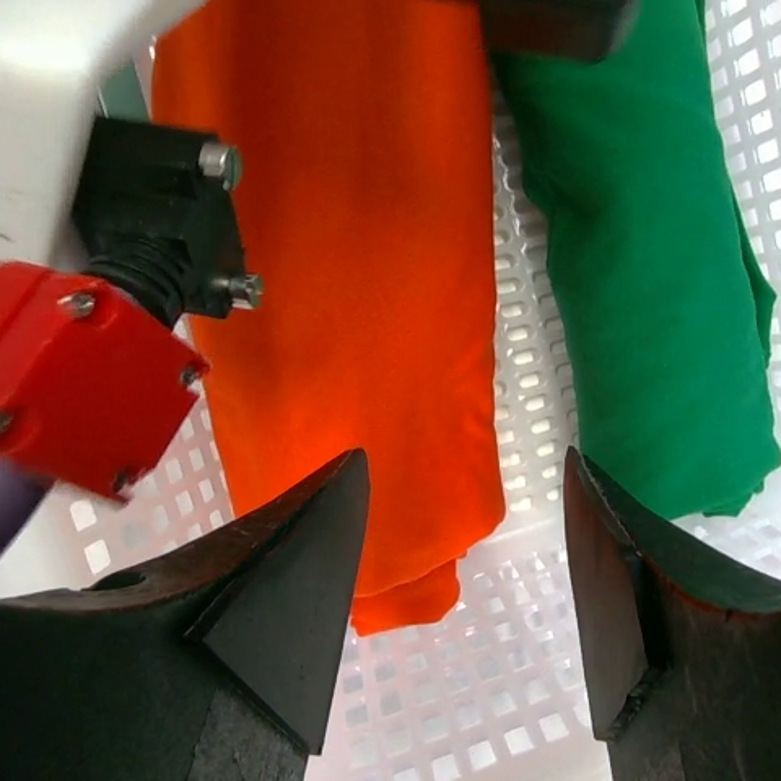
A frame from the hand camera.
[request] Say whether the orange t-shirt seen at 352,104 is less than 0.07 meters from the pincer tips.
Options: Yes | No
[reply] No
